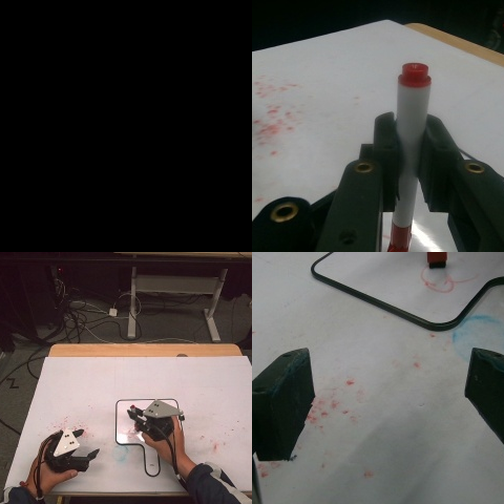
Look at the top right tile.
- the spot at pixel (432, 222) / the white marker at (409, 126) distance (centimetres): 10.2
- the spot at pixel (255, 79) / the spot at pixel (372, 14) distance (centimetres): 110.8
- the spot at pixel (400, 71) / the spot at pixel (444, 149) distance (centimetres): 26.4
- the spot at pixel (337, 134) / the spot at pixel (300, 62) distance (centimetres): 16.2
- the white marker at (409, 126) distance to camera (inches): 3.3
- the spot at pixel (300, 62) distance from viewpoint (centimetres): 32.9
